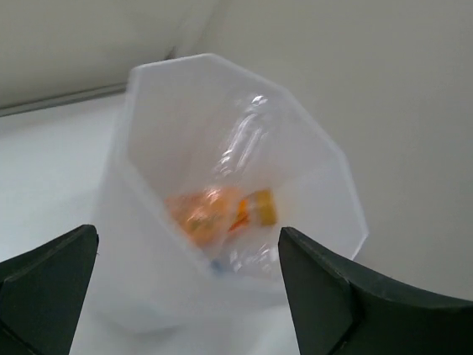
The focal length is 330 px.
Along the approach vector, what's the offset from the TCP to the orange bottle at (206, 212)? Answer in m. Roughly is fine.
It's 0.13 meters.
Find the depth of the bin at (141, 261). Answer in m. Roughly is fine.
Its depth is about 0.27 meters.
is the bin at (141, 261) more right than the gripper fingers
no
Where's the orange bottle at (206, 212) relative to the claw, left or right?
From what I can see, right.
